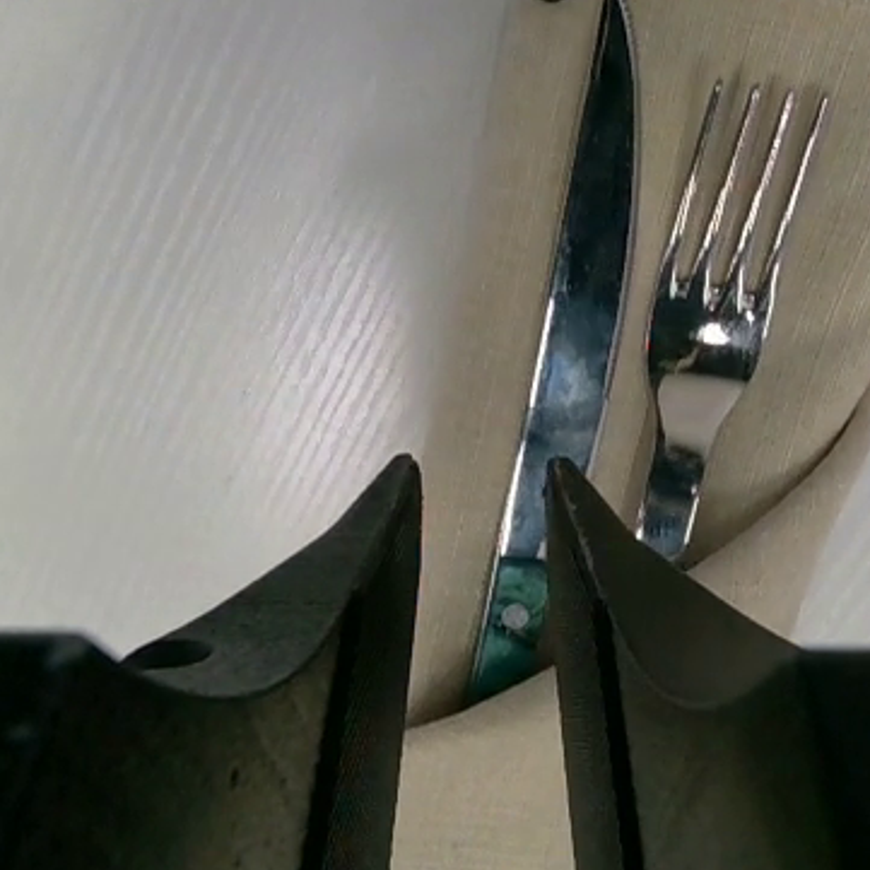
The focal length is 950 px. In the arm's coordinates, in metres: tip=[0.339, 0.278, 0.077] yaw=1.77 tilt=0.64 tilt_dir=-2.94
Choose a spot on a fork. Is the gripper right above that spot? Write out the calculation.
Fork: pixel (729, 273)
Going straight down, the gripper lands at: (483, 405)
Gap right in the picture ≈ 0.049 m
Gap up in the picture ≈ 0.027 m
Picture right, in the arm's axes = (cos(yaw), sin(yaw)) = (cos(1.77), sin(1.77)) = (-0.198, 0.980)
Picture up, in the arm's axes = (-sin(yaw), cos(yaw)) = (-0.980, -0.198)
Move = gap right × picture right + gap up × picture up = 0.049 × (-0.198, 0.980) + 0.027 × (-0.980, -0.198) = (-0.036, 0.043) m
Target = tip + move = (0.339, 0.278) + (-0.036, 0.043) = (0.303, 0.321) m
Distance to move = √((-0.036)² + 0.043²) = 0.056 m
Lined up (within 0.02 m)? 0.056 ≥ 0.02, so no
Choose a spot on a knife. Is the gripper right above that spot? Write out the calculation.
Knife: pixel (586, 297)
Going straight down, the gripper lands at: (483, 405)
Gap right in the picture ≈ 0.021 m
Gap up in the picture ≈ 0.021 m
Picture right, in the arm's axes = (cos(yaw), sin(yaw)) = (cos(1.77), sin(1.77)) = (-0.198, 0.980)
Picture up, in the arm's axes = (-sin(yaw), cos(yaw)) = (-0.980, -0.198)
Move = gap right × picture right + gap up × picture up = 0.021 × (-0.198, 0.980) + 0.021 × (-0.980, -0.198) = (-0.025, 0.016) m
Target = tip + move = (0.339, 0.278) + (-0.025, 0.016) = (0.314, 0.294) m
Distance to move = √((-0.025)² + 0.016²) = 0.030 m
Lined up (within 0.02 m)? 0.030 ≥ 0.02, so no
